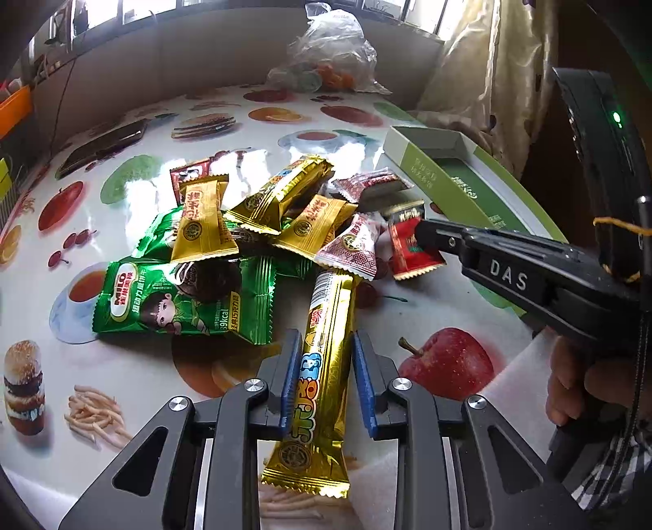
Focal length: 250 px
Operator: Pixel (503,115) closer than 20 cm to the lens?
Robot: no
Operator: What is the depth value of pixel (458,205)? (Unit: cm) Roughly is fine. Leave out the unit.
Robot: 20
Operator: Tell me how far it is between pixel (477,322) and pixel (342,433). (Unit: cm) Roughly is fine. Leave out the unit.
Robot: 14
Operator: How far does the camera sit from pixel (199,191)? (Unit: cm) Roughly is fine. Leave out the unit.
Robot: 14
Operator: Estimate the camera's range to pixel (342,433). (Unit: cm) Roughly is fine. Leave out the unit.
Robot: 9
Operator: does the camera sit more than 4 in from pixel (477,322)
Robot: yes
